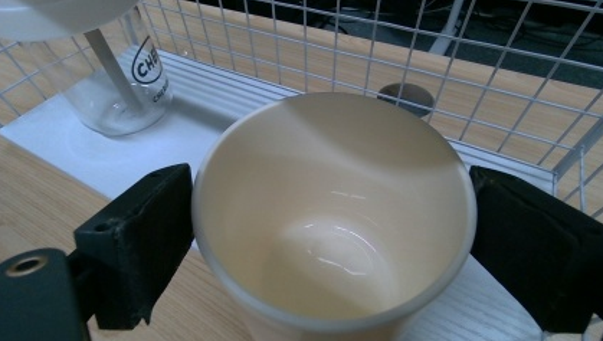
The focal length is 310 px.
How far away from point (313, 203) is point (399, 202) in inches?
1.61

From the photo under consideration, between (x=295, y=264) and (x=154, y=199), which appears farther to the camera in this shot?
(x=295, y=264)

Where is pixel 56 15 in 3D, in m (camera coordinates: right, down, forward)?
(-0.124, -0.079, 0.157)

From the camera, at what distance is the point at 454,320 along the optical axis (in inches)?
5.92

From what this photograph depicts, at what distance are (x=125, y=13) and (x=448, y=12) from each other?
1678mm

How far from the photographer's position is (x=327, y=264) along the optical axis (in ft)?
0.441

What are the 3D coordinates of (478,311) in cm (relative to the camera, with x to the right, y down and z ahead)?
(8.7, 6.9, 15.2)

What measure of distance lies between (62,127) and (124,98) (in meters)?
0.081

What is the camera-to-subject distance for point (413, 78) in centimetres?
29.3

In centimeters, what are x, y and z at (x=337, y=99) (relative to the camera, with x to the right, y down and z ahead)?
(1.2, -2.4, 10.7)

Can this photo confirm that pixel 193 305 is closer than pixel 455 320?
No

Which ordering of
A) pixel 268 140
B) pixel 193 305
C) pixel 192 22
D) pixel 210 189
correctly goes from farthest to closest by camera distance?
pixel 192 22
pixel 193 305
pixel 268 140
pixel 210 189

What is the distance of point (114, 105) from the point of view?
0.214 metres

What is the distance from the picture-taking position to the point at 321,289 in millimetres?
125

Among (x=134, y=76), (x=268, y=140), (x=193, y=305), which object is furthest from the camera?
(x=134, y=76)

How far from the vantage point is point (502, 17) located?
5.090ft

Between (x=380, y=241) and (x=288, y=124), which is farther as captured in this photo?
(x=380, y=241)

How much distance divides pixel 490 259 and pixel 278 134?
75 millimetres

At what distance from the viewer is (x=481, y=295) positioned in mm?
156

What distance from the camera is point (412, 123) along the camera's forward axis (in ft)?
0.320

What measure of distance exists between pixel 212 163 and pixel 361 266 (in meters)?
0.078

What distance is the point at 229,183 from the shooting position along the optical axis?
0.100 metres

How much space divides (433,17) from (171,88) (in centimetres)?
157.1
